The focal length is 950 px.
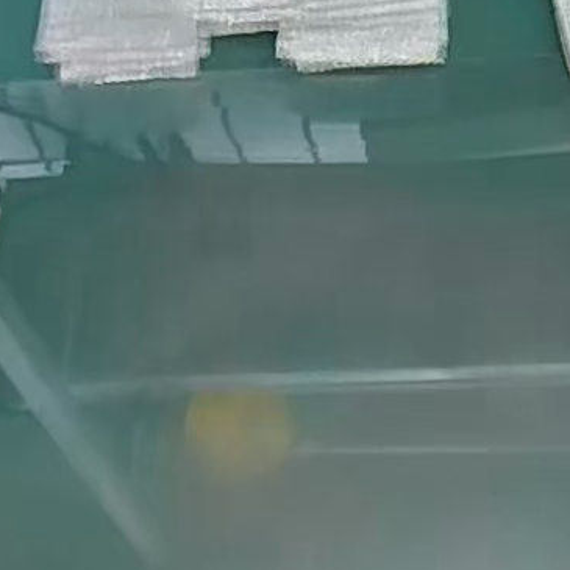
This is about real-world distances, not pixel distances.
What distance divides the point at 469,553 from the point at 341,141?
2.896 feet

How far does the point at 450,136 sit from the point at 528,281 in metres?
0.286

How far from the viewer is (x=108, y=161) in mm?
1046

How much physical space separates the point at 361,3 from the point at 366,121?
661mm

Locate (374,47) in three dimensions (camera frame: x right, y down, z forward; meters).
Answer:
(0.062, -0.165, 0.654)

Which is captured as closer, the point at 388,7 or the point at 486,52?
the point at 388,7

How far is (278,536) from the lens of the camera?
20.66 inches

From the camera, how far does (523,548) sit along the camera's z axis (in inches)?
20.16

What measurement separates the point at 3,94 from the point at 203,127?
0.864ft

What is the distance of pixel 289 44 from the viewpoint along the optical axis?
25.93 inches

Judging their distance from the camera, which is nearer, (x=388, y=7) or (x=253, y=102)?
(x=388, y=7)

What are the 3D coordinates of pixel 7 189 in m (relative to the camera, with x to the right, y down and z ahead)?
(-0.323, -0.111, 1.111)

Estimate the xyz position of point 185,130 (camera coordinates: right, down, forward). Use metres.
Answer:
(-0.132, -0.205, 1.257)

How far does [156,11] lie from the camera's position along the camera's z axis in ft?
2.207

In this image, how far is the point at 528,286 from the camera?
1.100 meters

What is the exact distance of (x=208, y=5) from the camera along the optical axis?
67.4cm

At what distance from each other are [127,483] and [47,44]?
499mm

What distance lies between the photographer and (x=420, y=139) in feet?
4.353

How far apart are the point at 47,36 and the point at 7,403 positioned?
0.461 metres

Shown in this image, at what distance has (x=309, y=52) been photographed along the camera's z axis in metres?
0.658
